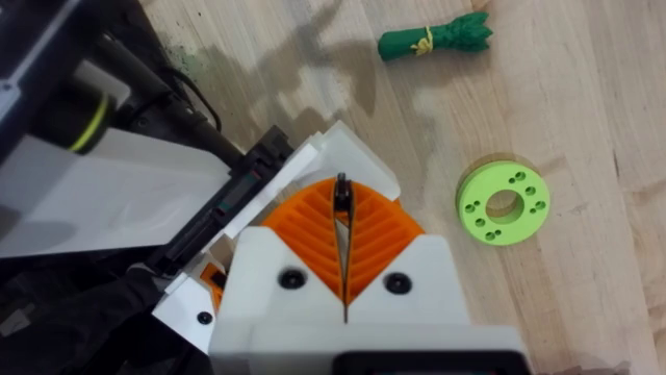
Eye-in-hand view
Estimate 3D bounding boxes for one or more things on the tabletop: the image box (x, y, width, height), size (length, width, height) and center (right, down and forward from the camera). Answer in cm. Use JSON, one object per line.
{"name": "green tied bundle", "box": [378, 11, 114, 50], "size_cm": [9.8, 3.2, 2.6], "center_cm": [9.1, -13.7, 35.0]}
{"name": "lime green plastic ring", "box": [457, 161, 93, 85], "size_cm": [9.1, 8.7, 2.2], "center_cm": [17.4, 1.5, 39.8]}

